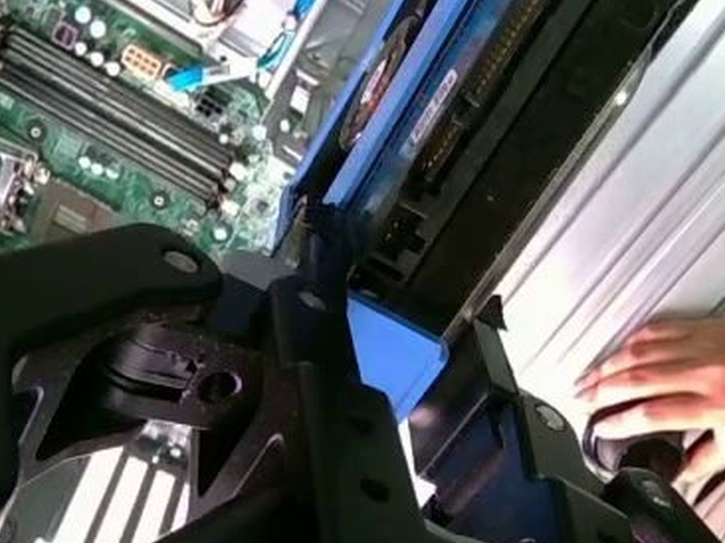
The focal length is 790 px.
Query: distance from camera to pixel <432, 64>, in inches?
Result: 5.3 inches
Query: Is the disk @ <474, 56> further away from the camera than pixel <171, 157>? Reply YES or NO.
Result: NO
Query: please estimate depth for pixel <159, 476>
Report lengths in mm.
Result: 508 millimetres
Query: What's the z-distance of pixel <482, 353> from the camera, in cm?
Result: 13.6 centimetres
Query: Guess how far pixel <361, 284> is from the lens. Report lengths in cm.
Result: 13.1 centimetres
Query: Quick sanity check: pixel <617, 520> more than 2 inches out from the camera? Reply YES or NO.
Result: YES
